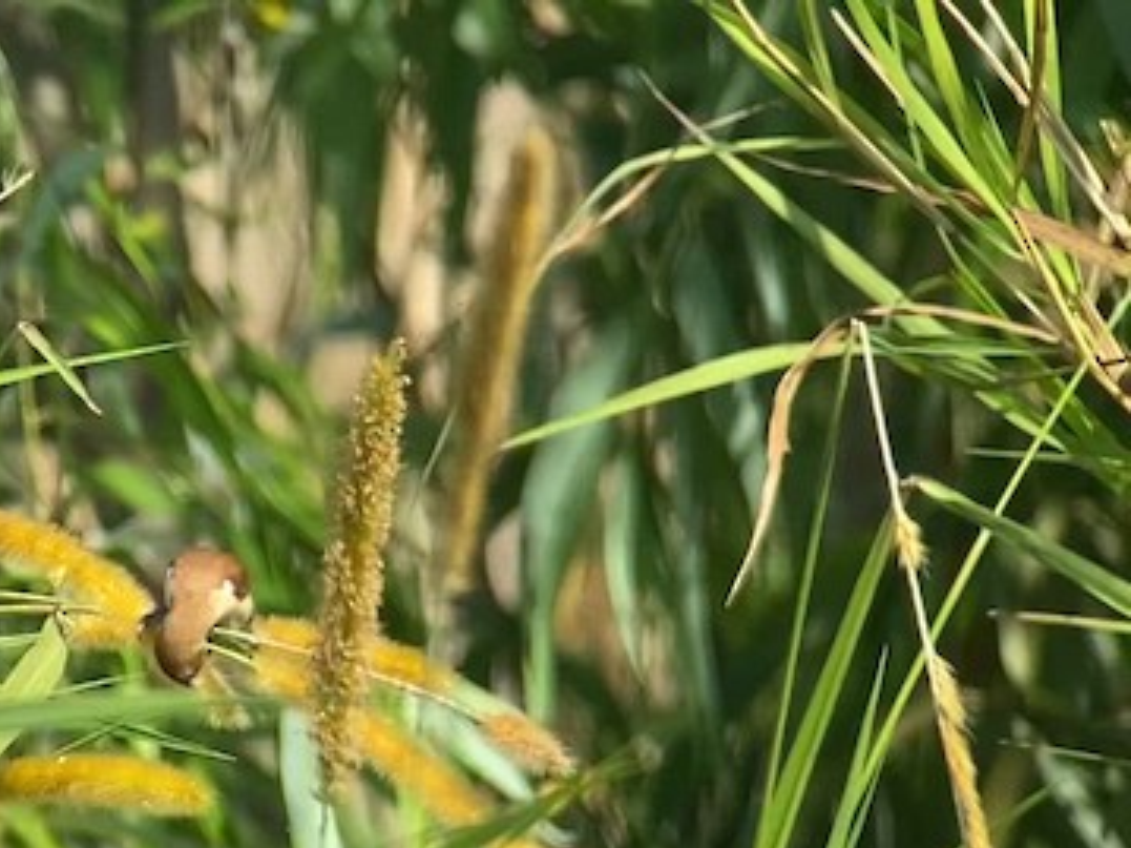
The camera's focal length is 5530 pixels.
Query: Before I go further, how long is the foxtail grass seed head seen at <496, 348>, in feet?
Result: 0.5
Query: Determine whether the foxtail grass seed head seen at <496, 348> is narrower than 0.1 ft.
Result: yep
